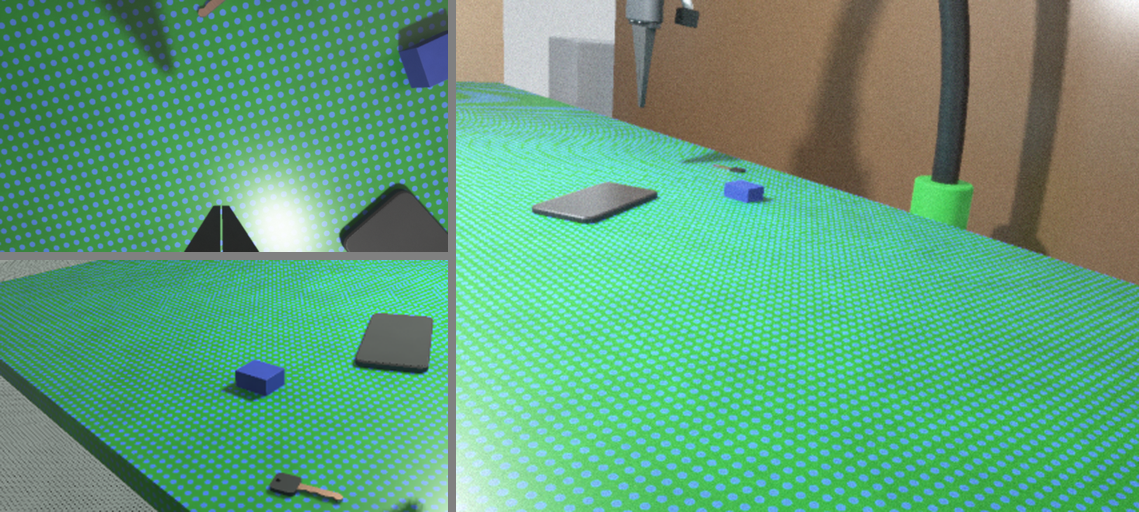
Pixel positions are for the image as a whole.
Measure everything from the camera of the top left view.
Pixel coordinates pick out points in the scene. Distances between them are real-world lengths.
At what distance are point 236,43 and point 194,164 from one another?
11.0 centimetres

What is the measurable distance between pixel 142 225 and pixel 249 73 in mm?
167

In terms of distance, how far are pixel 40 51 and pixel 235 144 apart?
0.589 ft

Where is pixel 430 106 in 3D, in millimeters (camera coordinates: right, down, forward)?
(181, -17, 205)

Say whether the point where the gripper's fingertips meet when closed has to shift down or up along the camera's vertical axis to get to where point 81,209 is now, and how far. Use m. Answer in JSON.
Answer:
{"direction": "down", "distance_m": 0.032}

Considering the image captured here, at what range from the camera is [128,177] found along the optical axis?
209mm

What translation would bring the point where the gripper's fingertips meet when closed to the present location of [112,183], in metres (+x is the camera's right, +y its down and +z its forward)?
(-0.099, 0.008, 0.088)

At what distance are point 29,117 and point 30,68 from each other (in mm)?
41

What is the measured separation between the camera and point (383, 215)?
0.21 metres

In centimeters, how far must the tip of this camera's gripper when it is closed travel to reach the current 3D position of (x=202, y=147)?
9.1

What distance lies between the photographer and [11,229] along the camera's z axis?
8.37 inches

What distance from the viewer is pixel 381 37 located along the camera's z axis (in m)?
0.20

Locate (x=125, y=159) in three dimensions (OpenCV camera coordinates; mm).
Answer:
(-87, 30, 206)

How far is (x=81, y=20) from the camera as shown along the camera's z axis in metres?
0.19

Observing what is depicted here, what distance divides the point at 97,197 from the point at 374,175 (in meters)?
0.25

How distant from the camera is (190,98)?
0.20m

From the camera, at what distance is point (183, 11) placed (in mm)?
191

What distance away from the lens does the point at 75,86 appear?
19.8 cm

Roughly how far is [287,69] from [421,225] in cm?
18.6

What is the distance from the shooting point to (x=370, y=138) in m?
0.21

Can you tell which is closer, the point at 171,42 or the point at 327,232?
the point at 171,42

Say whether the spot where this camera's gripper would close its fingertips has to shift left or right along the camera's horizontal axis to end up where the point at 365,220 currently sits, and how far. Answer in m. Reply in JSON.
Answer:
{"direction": "right", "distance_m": 0.128}

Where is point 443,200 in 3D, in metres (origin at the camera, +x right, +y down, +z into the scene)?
(0.204, 0.068, 0.217)
